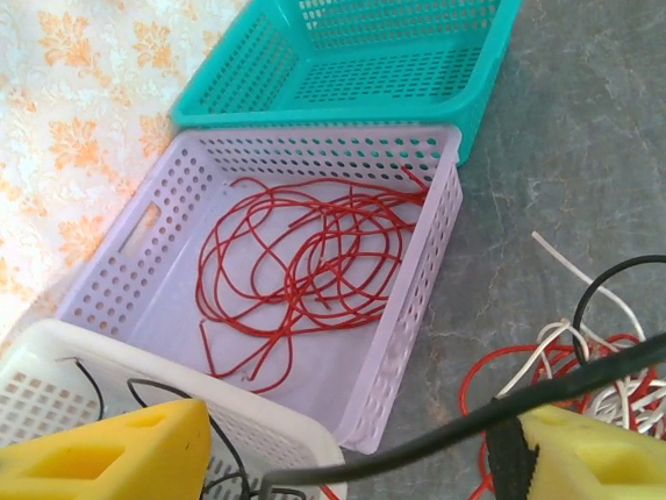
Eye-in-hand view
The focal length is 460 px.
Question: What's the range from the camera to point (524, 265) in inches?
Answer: ~14.0 inches

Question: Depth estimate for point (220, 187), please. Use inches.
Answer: ~22.3 inches

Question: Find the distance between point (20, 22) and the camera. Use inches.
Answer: ~15.6 inches

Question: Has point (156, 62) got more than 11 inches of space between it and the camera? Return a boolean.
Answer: true

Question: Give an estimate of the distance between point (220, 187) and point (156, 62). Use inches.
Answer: ~6.1 inches

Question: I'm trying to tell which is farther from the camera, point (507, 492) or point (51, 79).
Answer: point (51, 79)

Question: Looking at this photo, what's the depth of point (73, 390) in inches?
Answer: ~16.9 inches

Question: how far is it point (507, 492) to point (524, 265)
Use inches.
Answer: ~11.8 inches

